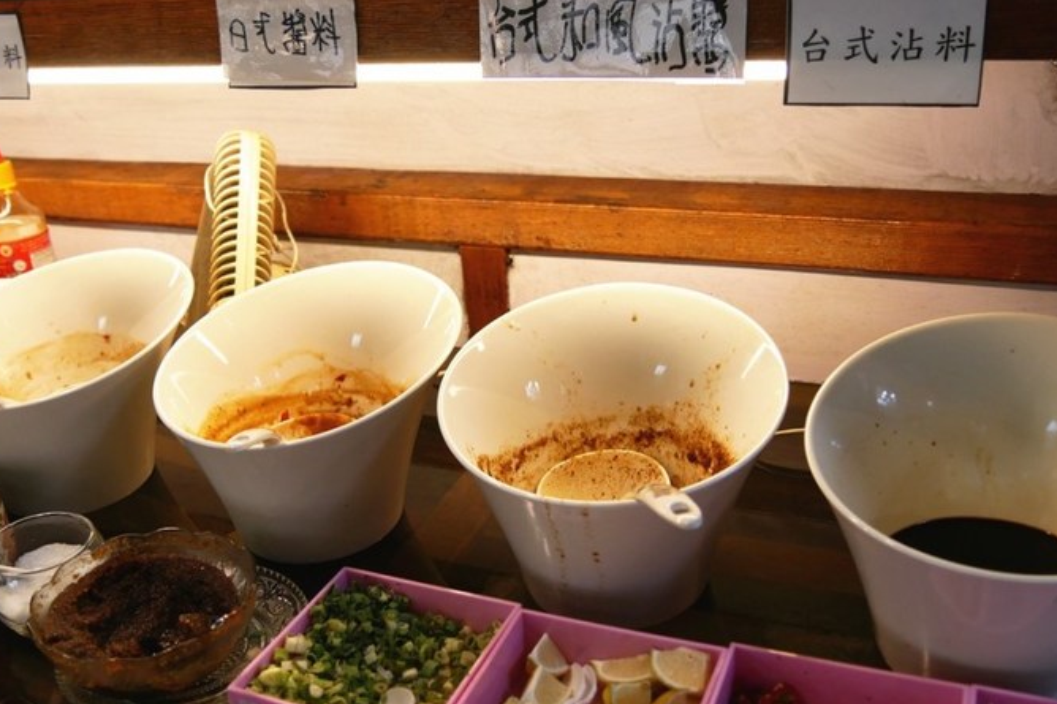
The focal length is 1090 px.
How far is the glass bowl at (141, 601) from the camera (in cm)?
74.2
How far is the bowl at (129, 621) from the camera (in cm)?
74.2
